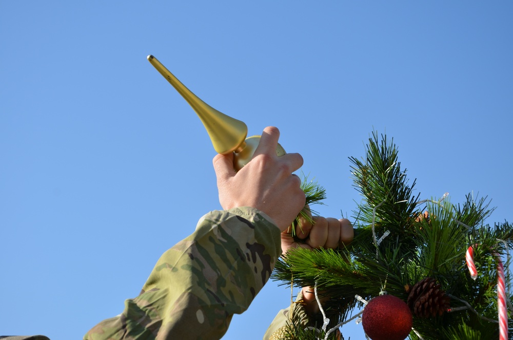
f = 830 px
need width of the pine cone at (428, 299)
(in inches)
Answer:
My estimate is 2.2 inches.
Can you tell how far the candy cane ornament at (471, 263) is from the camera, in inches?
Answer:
43.2 inches from the camera.
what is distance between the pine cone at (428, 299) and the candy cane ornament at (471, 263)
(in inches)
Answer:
Roughly 3.2 inches.
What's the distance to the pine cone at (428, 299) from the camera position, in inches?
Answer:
I'd estimate 44.6 inches.
